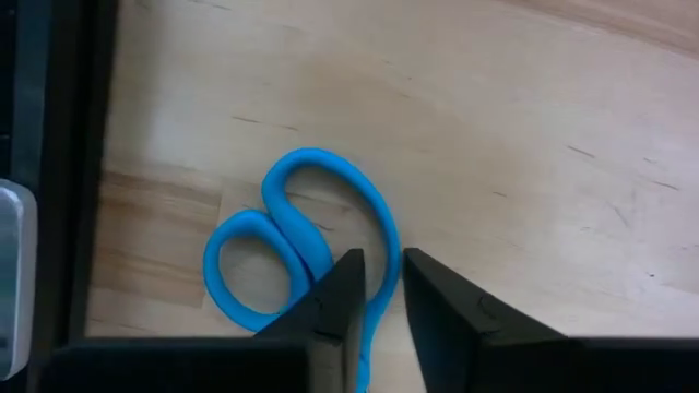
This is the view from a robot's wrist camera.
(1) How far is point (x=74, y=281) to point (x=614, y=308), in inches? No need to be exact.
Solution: 6 inches
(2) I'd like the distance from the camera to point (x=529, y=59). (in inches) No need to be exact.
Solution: 4 inches
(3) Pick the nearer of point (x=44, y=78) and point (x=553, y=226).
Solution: Point (x=44, y=78)
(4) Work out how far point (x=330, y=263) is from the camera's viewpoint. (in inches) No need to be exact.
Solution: 4 inches
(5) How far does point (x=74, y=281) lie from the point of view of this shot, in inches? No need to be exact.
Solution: 4 inches
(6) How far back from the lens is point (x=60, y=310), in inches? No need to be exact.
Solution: 4 inches
